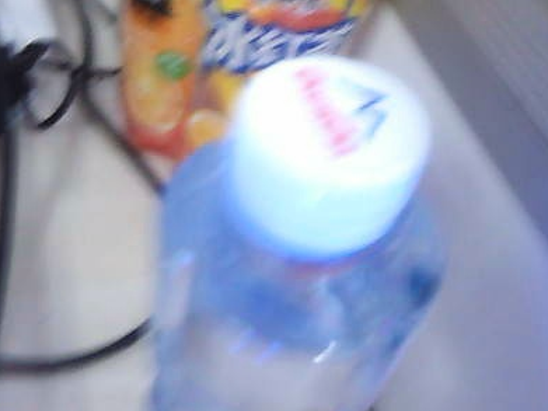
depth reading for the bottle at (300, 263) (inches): 4.3
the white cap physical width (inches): 1.2
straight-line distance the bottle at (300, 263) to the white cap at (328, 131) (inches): 0.9
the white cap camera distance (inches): 4.1
